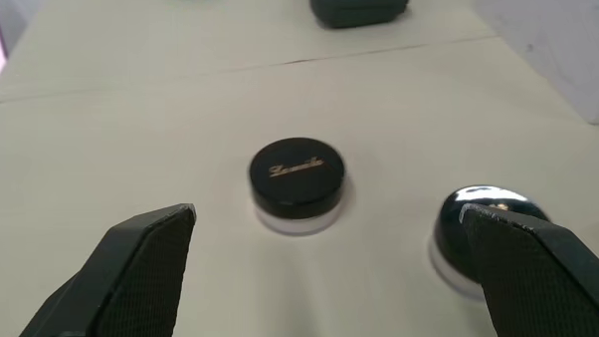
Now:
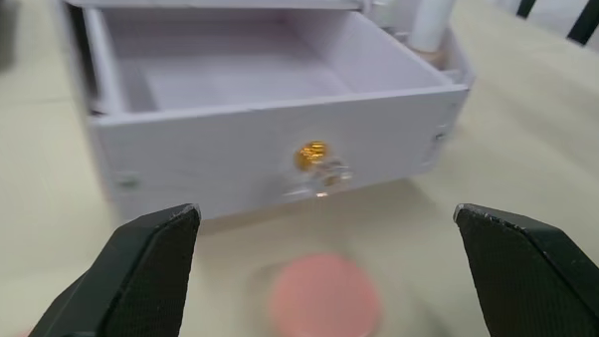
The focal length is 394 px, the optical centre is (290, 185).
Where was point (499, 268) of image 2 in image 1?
on the gripper
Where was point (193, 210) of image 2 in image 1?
on the gripper
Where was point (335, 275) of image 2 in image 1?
out of view
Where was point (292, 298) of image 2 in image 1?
out of view
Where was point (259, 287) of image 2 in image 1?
out of view
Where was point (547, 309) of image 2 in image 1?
on the gripper
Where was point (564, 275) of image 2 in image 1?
on the gripper
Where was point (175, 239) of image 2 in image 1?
on the gripper
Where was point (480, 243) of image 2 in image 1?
on the gripper
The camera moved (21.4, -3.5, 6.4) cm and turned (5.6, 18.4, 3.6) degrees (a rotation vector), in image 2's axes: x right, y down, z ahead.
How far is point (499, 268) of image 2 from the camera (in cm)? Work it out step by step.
In image 1: it moves with the camera, so can't triangulate
Depth ≈ 8.2 cm
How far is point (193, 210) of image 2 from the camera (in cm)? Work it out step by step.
In image 1: it moves with the camera, so can't triangulate
Depth ≈ 9.4 cm
